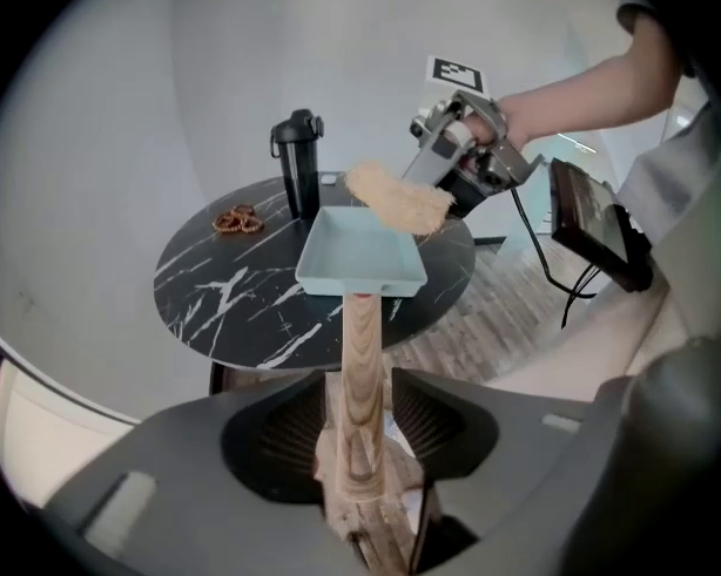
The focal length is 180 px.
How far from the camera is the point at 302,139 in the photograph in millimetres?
254

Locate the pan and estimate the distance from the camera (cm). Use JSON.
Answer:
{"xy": [361, 248], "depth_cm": 30.0}

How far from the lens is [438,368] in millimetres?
785

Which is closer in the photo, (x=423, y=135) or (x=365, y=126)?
(x=423, y=135)

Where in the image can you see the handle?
(362, 383)

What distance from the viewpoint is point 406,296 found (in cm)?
23.3

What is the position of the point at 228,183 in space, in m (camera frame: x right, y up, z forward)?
(-0.743, 0.582, 0.767)

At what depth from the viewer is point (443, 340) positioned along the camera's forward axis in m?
0.88

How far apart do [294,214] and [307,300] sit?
0.25m

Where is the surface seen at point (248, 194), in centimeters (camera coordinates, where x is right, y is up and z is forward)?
(-38.3, 31.9, 50.1)

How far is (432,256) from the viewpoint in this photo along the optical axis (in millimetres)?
299

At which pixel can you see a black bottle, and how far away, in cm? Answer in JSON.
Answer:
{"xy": [300, 160], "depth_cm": 28.6}

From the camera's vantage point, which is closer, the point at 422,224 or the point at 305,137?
the point at 422,224

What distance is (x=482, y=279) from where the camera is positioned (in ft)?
3.91

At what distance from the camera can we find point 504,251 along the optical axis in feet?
4.72

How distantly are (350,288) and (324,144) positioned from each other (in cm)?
94.4

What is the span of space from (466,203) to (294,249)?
273mm

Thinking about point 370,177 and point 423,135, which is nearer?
point 370,177

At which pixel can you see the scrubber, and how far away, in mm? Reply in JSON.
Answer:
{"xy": [396, 198], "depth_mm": 127}

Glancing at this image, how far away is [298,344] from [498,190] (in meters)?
0.28

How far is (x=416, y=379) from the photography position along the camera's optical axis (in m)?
0.08
